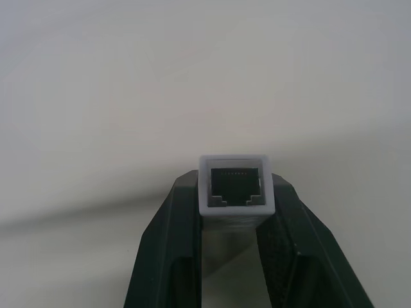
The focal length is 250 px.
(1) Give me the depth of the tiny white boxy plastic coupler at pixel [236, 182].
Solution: 7.5 centimeters
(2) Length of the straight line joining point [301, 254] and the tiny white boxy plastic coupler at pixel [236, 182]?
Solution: 2.6 centimeters
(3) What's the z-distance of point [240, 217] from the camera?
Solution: 7.4 centimeters
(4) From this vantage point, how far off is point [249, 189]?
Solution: 7.3 centimeters
